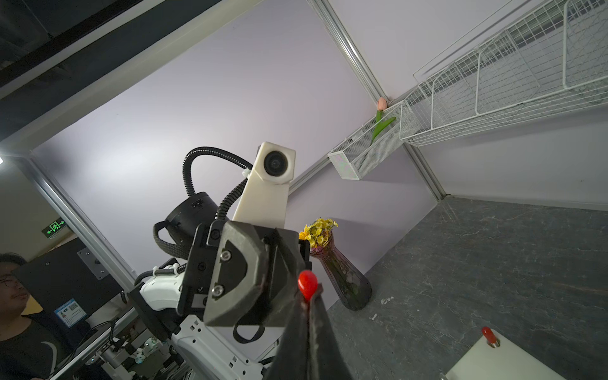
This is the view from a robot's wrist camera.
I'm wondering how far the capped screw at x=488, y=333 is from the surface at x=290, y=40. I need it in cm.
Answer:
around 85.8 centimeters
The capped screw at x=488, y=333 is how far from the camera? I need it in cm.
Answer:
around 27.3 centimeters
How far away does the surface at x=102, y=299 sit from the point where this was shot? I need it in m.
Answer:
around 0.705 meters
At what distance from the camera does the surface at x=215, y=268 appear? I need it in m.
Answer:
around 0.144 meters
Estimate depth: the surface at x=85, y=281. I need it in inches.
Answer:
around 27.0 inches
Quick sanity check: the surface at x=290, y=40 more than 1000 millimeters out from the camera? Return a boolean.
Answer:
false
